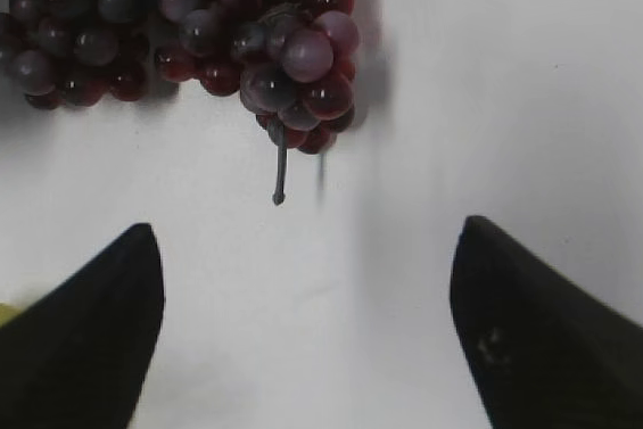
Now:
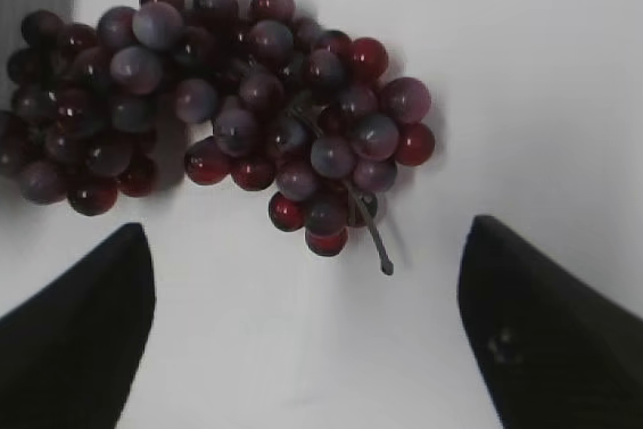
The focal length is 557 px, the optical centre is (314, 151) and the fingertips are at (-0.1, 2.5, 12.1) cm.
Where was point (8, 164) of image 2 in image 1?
[3, 59]
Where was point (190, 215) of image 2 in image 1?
[179, 122]
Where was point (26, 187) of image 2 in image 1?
[18, 78]
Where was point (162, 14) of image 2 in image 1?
out of view
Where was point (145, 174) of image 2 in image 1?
[134, 79]
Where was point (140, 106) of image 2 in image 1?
out of view
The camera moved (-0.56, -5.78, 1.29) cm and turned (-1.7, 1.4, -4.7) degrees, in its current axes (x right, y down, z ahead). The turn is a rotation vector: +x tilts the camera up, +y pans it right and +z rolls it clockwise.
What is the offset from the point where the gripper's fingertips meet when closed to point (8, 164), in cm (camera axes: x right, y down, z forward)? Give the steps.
Match in image 1: (3, 59)
Lens distortion: small
Corrected for the turn = (3, 59) rotated by (1.7, -1.4, 4.7) degrees = (-8, 14)
Parallax in y = 14 − 164 = -150 px
Pixels from centre = 14 − 151 = -137 px
Depth = (focal length × move down − pixels from centre × move ahead) ÷ parallax = (557 × (-5.78) − (-137) × 1.29) ÷ (-150) = (-3219.46 − (-176.73)) ÷ (-150) = -3042.73 ÷ (-150) = 20.3 cm
Right of the camera ≈ -11.0 cm
Down from the camera ≈ 0.5 cm
From the fingertips = (right, down, depth) − fingertips = (-11.0, 0.5, 20.3) − (-0.1, 2.5, 12.1) = (-10.9, -2.0, 8.2) cm
Between the fingers? no
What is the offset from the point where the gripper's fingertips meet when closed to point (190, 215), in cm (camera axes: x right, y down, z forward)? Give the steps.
Match in image 1: (179, 122)
Lens distortion: small
Corrected for the turn = (179, 122) rotated by (1.7, -1.4, 4.7) degrees = (168, 94)
Parallax in y = 94 − 215 = -121 px
Pixels from centre = 94 − 151 = -57 px
Depth = (focal length × move down − pixels from centre × move ahead) ÷ parallax = (557 × (-5.78) − (-57) × 1.29) ÷ (-121) = (-3219.46 − (-73.53)) ÷ (-121) = -3145.93 ÷ (-121) = 26.0 cm
Right of the camera = (x − centre x) × depth ÷ focal length = (190 − 314) × 26.0 ÷ 557 = -5.8 cm
Down from the camera = (y − centre y) × depth ÷ focal length = (215 − 151) × 26.0 ÷ 557 = 3.0 cm
From the fingertips = (right, down, depth) − fingertips = (-5.8, 3.0, 26.0) − (-0.1, 2.5, 12.1) = (-5.7, 0.5, 13.9) cm
Between the fingers? no
